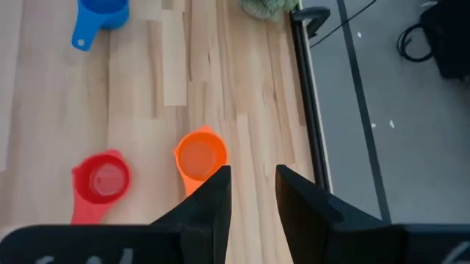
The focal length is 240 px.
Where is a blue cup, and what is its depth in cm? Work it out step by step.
Position in the image: (102, 13)
Endpoints: (75, 25), (123, 25)
Size in the image = 123 - 75 = 48 px
Physical size ≈ 7.9 cm
Distance = focal length × physical size / size in the image = 240 × 7.9 / 48 = 39.5 cm
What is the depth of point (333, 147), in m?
1.58
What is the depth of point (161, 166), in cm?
41.2
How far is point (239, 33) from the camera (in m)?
0.52
